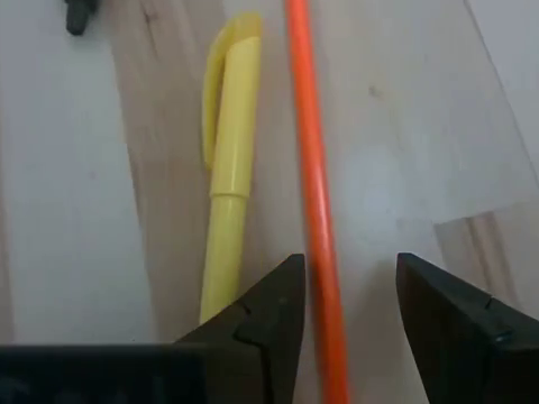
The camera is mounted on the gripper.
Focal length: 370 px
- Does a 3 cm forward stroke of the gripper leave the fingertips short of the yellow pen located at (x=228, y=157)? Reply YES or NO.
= NO
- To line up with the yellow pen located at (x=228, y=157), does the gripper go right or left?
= left
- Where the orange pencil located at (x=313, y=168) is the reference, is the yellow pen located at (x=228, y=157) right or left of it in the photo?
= left
